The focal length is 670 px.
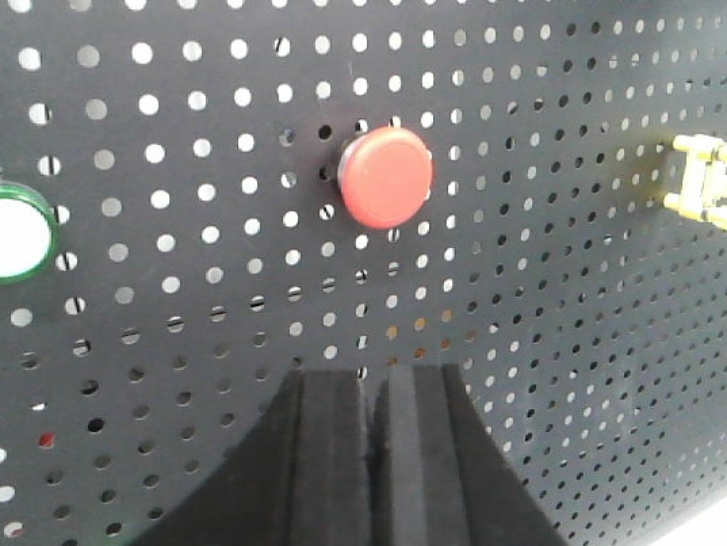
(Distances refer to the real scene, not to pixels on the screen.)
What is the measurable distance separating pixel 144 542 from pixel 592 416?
1.289 feet

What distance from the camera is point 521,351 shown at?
36.2 centimetres

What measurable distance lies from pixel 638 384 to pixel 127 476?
12.55 inches

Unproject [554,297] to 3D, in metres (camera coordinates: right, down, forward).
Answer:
(0.103, 0.013, 0.360)

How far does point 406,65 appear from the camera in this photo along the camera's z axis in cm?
26.4

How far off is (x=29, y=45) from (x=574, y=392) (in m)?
0.332

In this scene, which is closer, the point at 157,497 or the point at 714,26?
the point at 157,497

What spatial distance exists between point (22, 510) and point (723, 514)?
521 mm

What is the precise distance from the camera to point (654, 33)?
32.6cm

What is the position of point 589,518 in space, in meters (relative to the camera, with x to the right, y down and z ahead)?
(0.153, 0.165, 0.462)

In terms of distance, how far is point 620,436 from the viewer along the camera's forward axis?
446 millimetres

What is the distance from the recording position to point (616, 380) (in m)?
0.421

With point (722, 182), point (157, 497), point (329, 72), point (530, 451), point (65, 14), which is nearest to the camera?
point (65, 14)

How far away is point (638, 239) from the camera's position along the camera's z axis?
380 millimetres

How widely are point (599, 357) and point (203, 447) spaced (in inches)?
9.48

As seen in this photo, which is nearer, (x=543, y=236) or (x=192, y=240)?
(x=192, y=240)

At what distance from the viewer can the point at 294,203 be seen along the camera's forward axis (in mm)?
260

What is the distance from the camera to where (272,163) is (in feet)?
0.818

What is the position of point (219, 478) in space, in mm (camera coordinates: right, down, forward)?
(-17, 24, 81)

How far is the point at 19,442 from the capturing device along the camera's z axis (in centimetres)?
23.9

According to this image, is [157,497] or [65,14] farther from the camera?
[157,497]

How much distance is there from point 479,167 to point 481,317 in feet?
0.258

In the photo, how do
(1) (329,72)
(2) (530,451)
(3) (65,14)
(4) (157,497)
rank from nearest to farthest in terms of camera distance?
(3) (65,14) < (1) (329,72) < (4) (157,497) < (2) (530,451)
